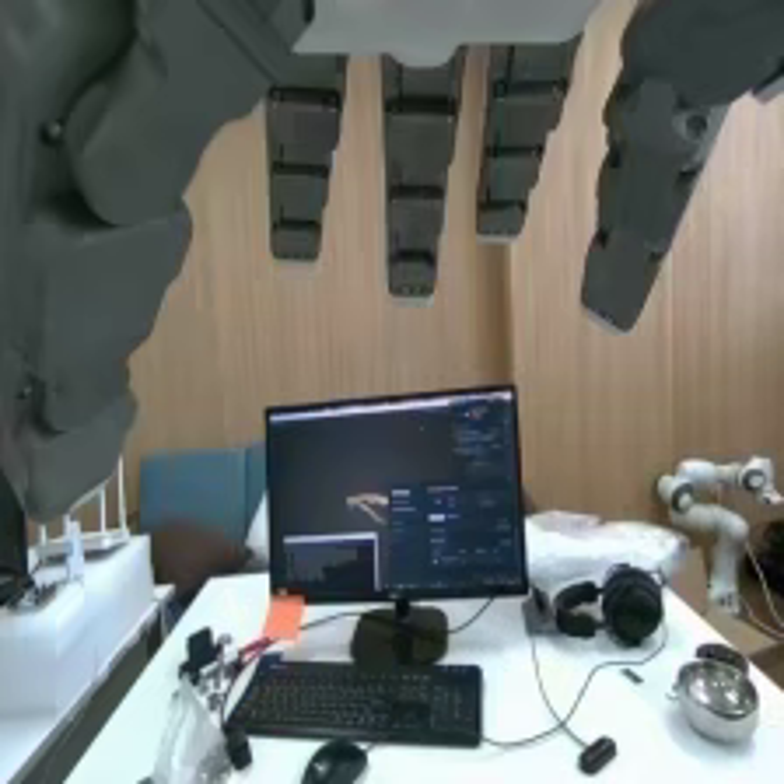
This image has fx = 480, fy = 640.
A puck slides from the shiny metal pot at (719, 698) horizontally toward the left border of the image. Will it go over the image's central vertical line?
yes
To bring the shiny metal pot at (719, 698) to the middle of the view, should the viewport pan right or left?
right
